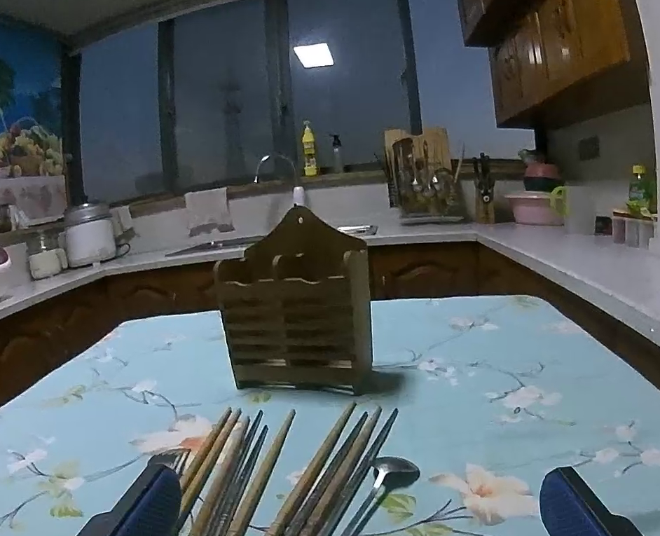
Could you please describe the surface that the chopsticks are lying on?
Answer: They are lying on a light blue tablecloth with a floral pattern.
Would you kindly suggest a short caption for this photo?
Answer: Chopsticks and a wooden holder in a kitchen
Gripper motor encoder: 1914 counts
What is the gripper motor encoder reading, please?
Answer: 1914 counts
Okay, how far behind point (168,420) does point (289,151) sit?
Answer: 182.3 cm
Work out which of the brown wooden utensil holder at pixel (295,312) and point (400,134) is closer to the camera.
Answer: the brown wooden utensil holder at pixel (295,312)
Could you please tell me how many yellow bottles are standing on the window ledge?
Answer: There is one yellow bottle on the window ledge.
